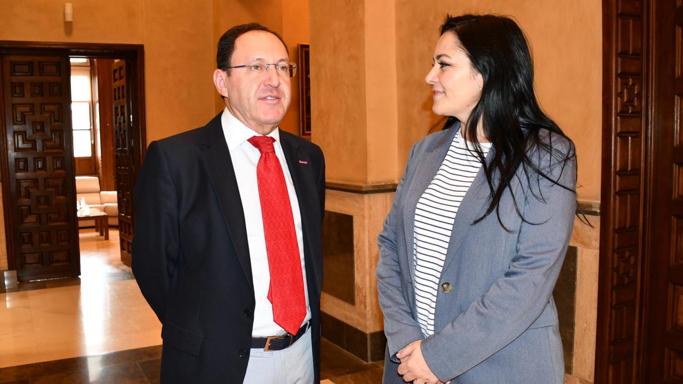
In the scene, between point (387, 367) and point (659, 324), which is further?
point (659, 324)

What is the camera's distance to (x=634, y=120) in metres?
2.79

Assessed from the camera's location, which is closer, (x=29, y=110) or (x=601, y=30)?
(x=601, y=30)

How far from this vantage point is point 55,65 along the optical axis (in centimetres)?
692

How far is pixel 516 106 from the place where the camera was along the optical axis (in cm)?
162

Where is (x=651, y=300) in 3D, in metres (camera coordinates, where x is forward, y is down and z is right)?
(2.93, 0.49, 1.41)

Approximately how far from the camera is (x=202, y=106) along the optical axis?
7.53m

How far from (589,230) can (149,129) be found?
5.60m

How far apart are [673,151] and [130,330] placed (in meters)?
4.15

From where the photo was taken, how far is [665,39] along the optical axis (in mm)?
2784

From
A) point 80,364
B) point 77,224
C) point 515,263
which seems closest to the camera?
point 515,263

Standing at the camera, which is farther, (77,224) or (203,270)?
(77,224)

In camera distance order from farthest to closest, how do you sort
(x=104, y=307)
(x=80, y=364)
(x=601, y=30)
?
(x=104, y=307)
(x=80, y=364)
(x=601, y=30)

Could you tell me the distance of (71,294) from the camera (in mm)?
6366

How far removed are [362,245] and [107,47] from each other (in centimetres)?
434

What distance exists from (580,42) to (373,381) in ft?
7.54

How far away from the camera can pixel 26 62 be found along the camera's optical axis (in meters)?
6.80

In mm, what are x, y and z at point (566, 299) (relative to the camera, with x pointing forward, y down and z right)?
(2995, 504, 1052)

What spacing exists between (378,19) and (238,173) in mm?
2608

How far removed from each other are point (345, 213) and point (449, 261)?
2898 millimetres

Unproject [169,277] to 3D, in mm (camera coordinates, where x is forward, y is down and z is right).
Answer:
(1908, 257, -519)

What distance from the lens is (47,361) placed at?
4.41m

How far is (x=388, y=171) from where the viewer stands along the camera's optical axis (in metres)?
4.36
